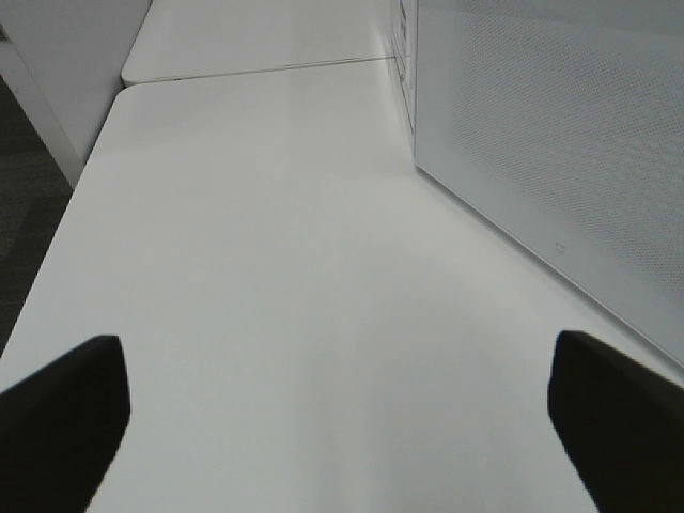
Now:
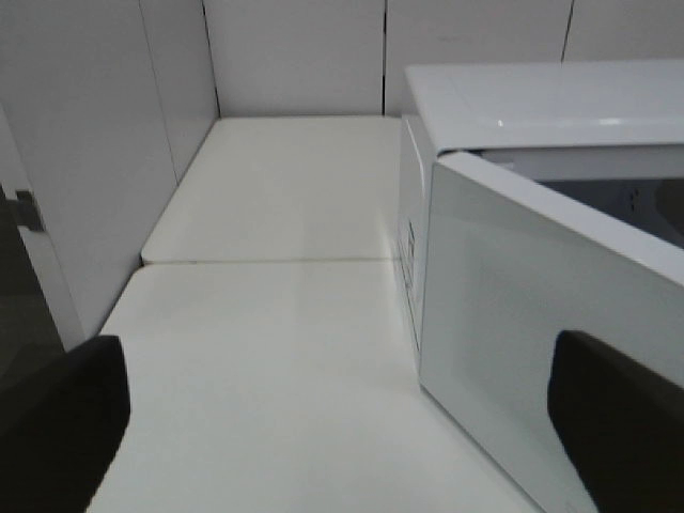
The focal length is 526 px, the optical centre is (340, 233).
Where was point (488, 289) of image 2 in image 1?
[482, 41]
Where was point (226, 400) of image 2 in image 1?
[226, 200]
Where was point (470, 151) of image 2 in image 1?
out of view
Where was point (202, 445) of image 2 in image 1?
[209, 239]
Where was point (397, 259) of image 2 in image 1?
[391, 57]
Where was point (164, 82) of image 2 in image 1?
out of view
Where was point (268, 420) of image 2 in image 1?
[270, 214]
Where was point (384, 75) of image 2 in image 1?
out of view
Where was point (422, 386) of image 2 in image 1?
[417, 167]
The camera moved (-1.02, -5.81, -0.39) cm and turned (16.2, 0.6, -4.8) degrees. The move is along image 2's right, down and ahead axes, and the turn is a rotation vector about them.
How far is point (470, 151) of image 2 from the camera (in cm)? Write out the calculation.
Same point in image 1: out of view, so can't triangulate
Estimated depth ~ 40.6 cm
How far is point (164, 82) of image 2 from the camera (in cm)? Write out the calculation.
Same point in image 1: out of view, so can't triangulate
Estimated depth ~ 83.9 cm
